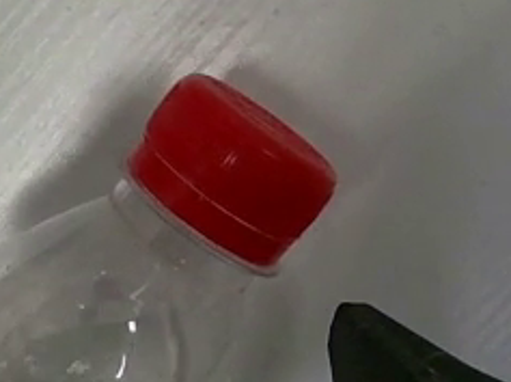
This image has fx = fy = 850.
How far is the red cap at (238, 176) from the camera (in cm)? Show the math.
Physical size ≈ 3.3 cm
Opposite edges: (154, 116), (308, 226)
Size in pixels = √((308 - 154)² + (226 - 116)²) = 189 px
Distance from the camera = focal length × physical size / size in pixels = 850 × 3.3 / 189 = 14.8 cm
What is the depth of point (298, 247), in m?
0.17
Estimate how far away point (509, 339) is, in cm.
16.7
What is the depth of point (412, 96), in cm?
16.3
